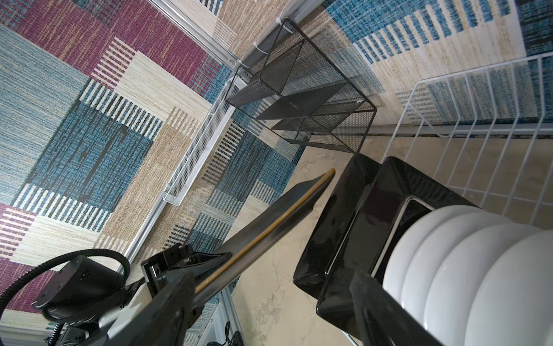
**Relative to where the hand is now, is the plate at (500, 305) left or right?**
Relative to the end effector, the plate at (500, 305) falls on the right.

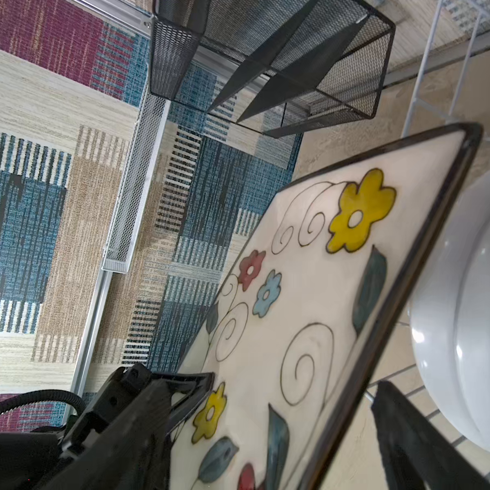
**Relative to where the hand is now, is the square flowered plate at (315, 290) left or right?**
Relative to the end effector, the square flowered plate at (315, 290) falls on the right.

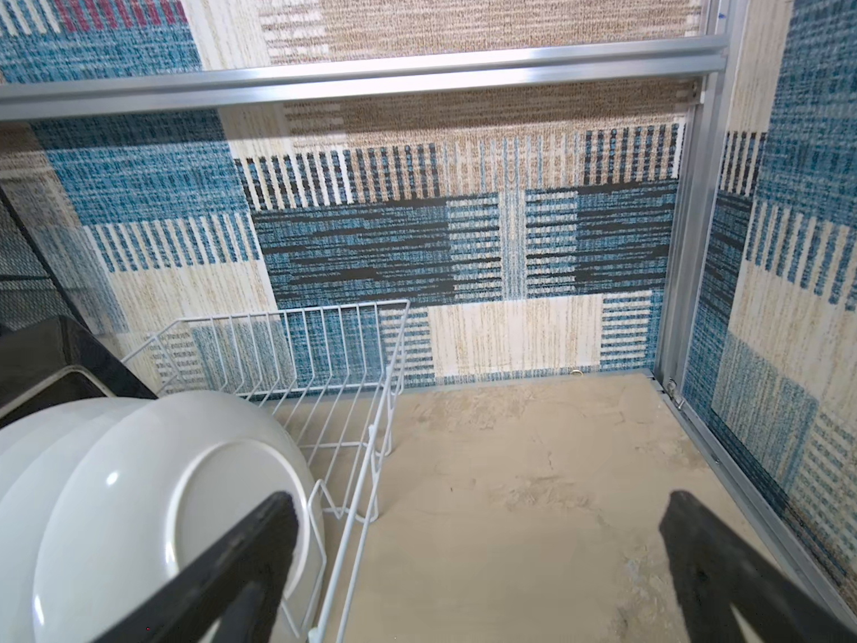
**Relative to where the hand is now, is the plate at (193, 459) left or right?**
Relative to the end effector, the plate at (193, 459) falls on the left.

